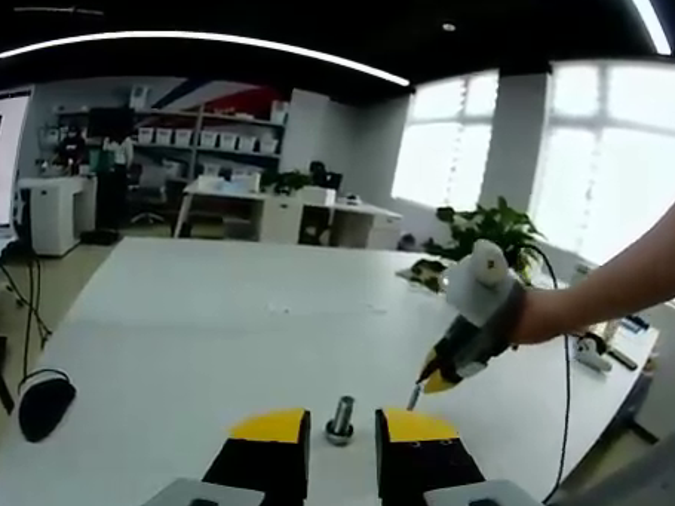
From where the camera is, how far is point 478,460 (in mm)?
322

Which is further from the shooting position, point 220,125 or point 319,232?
point 220,125

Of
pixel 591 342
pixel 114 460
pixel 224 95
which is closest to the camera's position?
pixel 114 460

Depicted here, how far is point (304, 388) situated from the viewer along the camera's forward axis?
441 mm

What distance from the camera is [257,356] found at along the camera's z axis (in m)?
0.49

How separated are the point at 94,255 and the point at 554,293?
392.8cm

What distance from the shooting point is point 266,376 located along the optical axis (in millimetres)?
449

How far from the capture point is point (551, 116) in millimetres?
2226

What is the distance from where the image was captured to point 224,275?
2.741ft

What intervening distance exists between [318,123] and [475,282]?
19.716 ft

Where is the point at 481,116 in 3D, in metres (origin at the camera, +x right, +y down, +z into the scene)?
(1.653, -1.604, 3.119)

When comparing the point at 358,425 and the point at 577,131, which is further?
the point at 577,131

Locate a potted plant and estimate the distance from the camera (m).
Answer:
[488,229], 1.014 m

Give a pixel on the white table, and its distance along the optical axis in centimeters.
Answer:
(214, 310), 62.0 centimeters

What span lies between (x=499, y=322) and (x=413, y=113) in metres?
4.70

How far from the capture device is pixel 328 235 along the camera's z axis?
4525 millimetres

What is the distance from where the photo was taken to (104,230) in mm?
3395

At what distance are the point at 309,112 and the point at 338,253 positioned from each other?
5.13 meters

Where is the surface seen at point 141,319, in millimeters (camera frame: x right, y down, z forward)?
(-382, 124, 514)

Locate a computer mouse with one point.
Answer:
(45,404)
